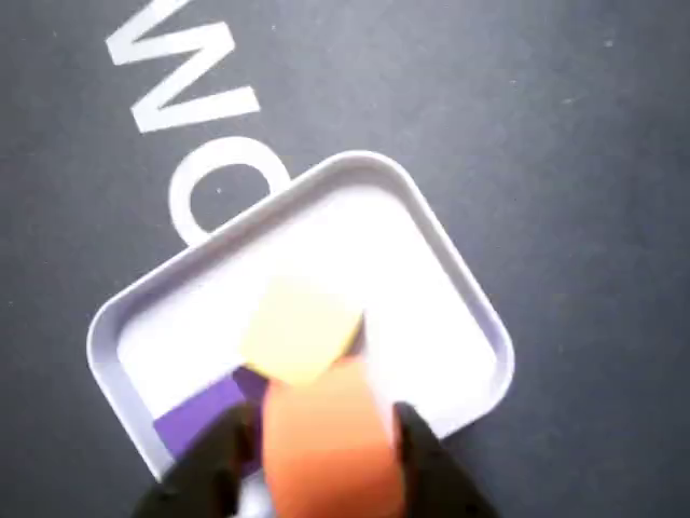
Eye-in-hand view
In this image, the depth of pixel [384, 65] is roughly 4 inches.
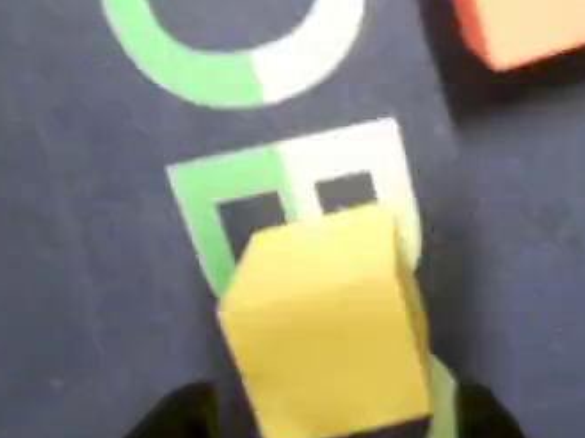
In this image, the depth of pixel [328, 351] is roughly 3 inches.
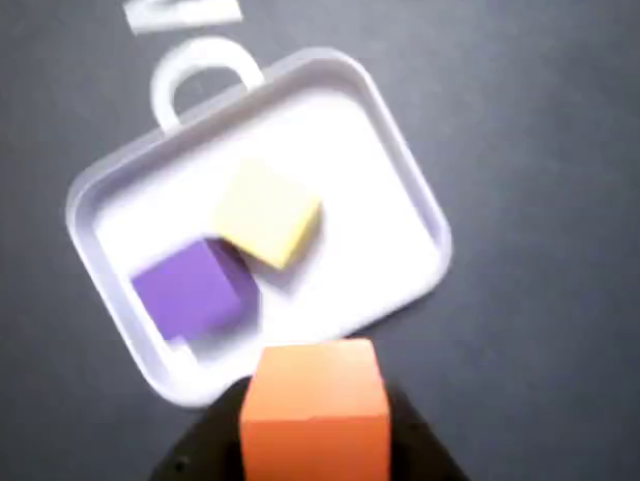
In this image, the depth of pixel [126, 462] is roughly 5 inches.
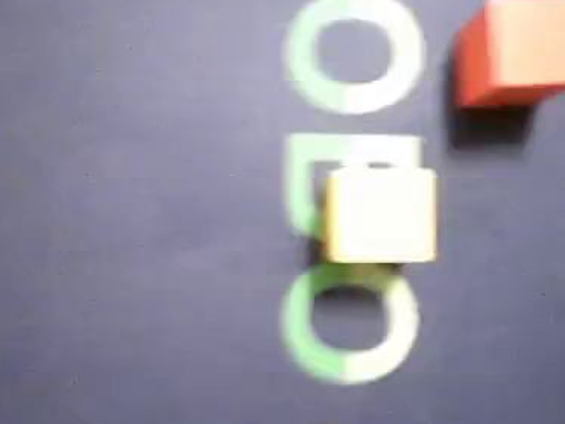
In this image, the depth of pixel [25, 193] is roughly 6 inches.
